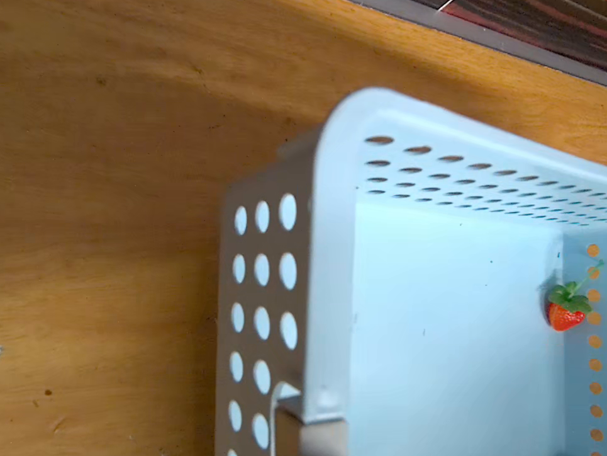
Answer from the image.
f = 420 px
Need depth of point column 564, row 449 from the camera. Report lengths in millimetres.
297 millimetres.
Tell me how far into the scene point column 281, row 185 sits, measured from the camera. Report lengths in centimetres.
11.0 centimetres.
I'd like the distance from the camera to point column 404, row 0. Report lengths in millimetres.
359 millimetres.
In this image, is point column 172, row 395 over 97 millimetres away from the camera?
Yep.
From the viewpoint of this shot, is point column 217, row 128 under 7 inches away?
Nope.
